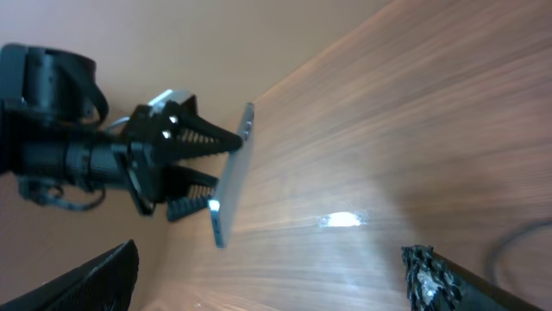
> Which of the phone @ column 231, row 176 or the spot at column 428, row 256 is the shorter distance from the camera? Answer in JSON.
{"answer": "spot at column 428, row 256"}
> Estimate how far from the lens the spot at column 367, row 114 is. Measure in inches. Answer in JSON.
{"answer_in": 16.4}
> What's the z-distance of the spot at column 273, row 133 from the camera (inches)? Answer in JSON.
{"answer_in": 24.5}
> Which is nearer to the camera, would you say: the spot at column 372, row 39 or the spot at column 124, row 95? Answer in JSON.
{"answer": "spot at column 372, row 39"}
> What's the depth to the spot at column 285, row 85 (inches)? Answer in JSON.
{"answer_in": 26.3}
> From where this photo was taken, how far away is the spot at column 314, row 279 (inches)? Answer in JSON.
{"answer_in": 14.7}
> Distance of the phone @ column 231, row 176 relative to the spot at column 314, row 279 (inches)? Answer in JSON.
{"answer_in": 8.5}
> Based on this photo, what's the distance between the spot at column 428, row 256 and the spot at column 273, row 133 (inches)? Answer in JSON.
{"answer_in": 21.5}
